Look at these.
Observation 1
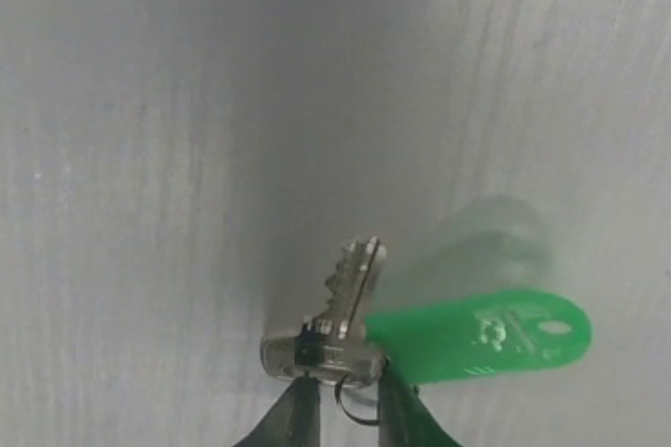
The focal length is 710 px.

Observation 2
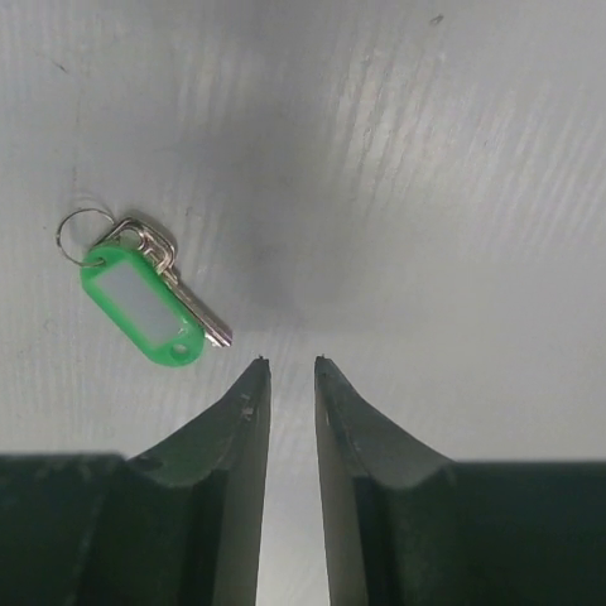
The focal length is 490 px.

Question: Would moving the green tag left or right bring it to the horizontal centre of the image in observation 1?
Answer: left

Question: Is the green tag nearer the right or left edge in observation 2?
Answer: left

